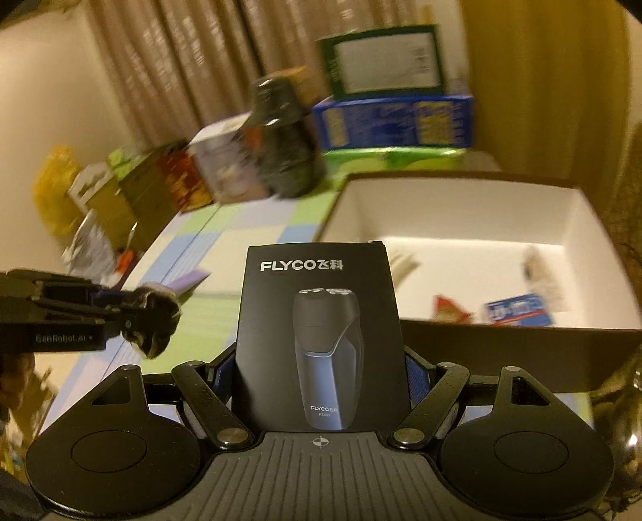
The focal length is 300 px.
<question>nearer the camera? the spot at <353, 256> or the spot at <149, 137></question>
<answer>the spot at <353, 256></answer>
<question>i need the depth for the spot at <362, 503></question>
<answer>3.9 cm</answer>
<question>In terms of distance to the camera, which is greater: the spot at <148, 474> or the spot at <236, 83>?</question>
<answer>the spot at <236, 83></answer>
<question>What's the distance from my viewpoint to the spot at <378, 84>?</question>
<answer>40.9 cm</answer>
<question>Report the depth value at the spot at <508, 133>.</question>
<answer>55.2 cm</answer>
